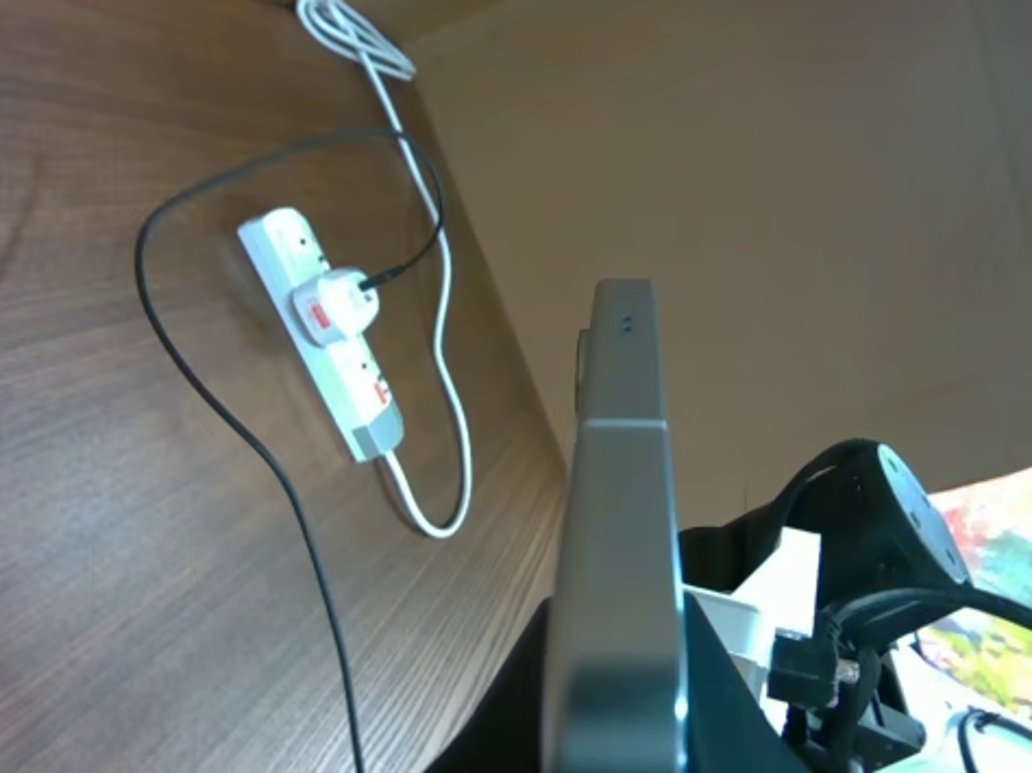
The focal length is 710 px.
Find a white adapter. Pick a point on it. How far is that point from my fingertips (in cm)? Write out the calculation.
Where the fingertips would meet: at (608, 632), depth ≈ 9.5 cm
White adapter: at (325, 308), depth ≈ 50.6 cm
Ahead = object depth - fingertip depth = 50.6 - 9.5 = 41.1 cm
Right of the fingertips ≈ -20.8 cm
Down from the fingertips ≈ -8.7 cm
Total distance = sqrt(ahead^2 + right^2 + down^2) = sqrt(41.1^2 + (-20.8)^2 + (-8.7)^2) = 46.9 cm
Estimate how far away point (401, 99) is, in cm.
83.4
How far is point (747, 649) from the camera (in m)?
0.157
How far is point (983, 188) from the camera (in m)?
0.811
